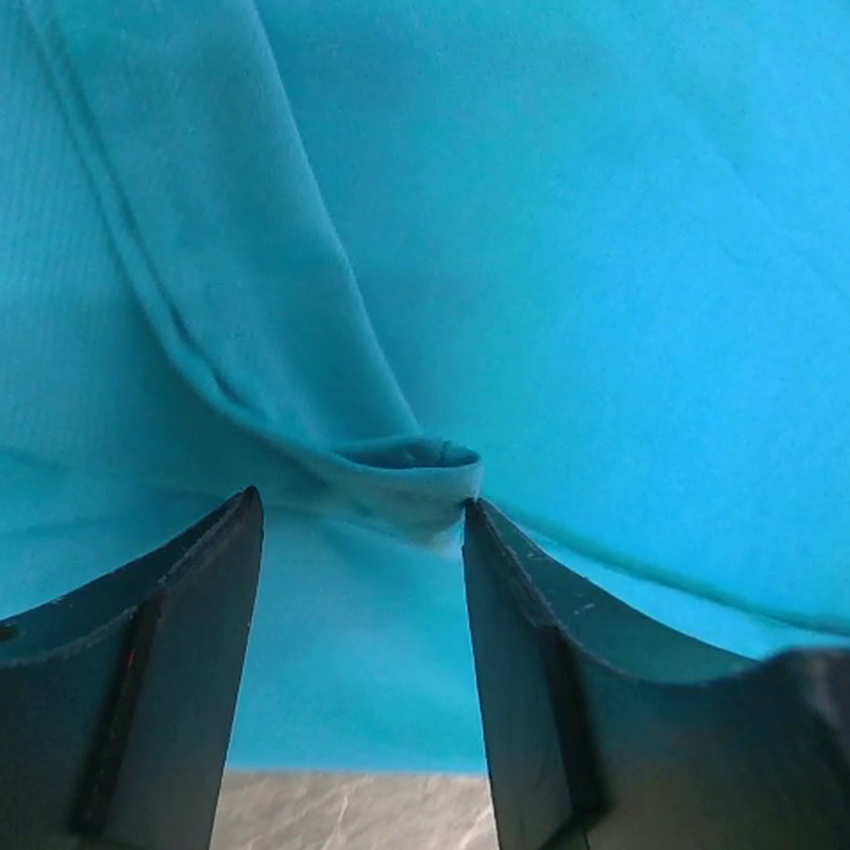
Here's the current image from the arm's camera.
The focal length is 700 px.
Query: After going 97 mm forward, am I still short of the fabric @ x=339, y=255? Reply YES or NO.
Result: NO
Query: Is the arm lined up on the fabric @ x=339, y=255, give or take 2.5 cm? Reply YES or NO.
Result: NO
